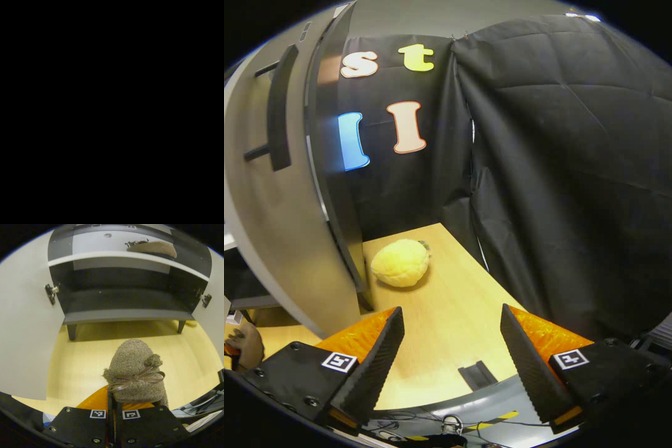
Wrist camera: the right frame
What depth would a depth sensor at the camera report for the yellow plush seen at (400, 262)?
21.0 in.
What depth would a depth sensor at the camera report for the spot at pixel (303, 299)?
5.6 in.
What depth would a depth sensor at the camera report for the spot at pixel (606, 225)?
19.8 in.
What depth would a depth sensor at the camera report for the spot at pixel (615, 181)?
16.4 in.
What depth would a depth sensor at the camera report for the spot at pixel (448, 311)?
19.2 in.
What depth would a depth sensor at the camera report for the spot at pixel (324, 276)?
8.8 in.
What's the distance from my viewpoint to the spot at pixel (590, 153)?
17.8 in.
